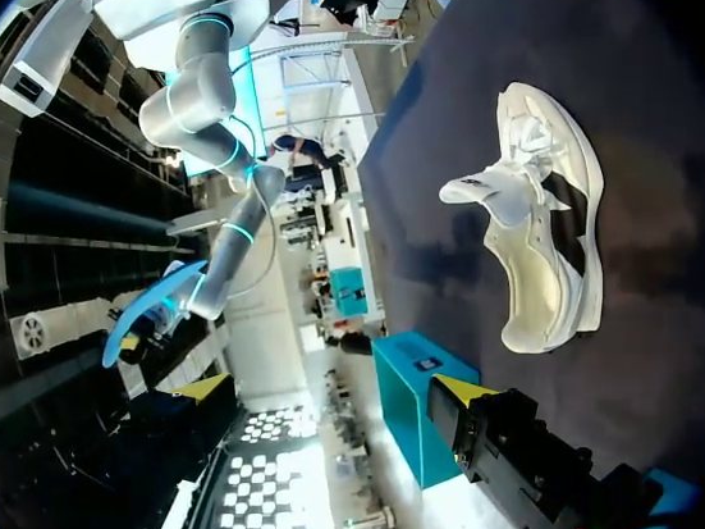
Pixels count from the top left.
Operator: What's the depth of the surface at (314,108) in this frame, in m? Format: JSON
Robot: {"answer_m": 3.520}
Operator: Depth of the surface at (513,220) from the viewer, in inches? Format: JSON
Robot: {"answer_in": 7.2}
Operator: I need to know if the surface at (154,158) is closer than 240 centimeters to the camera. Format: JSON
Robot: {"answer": false}
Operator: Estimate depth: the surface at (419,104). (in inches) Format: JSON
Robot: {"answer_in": 19.5}
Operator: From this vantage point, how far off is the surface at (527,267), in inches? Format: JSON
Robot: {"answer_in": 9.5}
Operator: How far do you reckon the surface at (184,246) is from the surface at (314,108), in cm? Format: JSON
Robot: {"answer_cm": 539.7}
